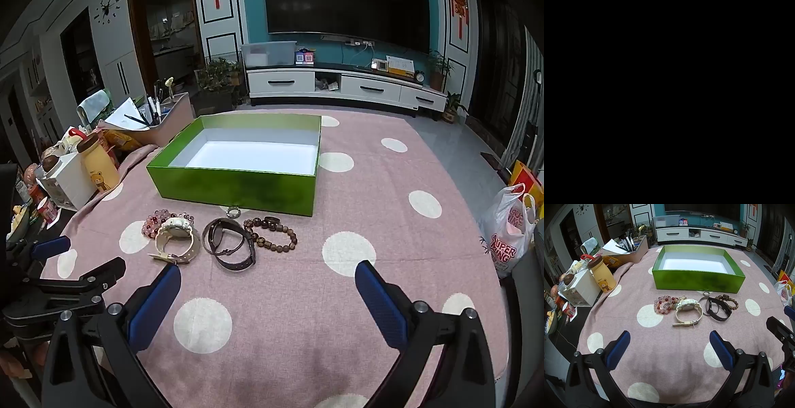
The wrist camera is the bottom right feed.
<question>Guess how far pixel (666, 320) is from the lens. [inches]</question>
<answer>~9.3 in</answer>
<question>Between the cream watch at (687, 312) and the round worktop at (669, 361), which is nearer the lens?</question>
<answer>the round worktop</answer>
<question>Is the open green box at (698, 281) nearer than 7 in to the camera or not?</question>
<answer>nope</answer>
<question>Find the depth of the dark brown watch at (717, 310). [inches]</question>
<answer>~9.3 in</answer>
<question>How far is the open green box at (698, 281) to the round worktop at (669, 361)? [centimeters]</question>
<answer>~21.4 cm</answer>
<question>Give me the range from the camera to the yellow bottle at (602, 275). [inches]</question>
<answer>~10.6 in</answer>
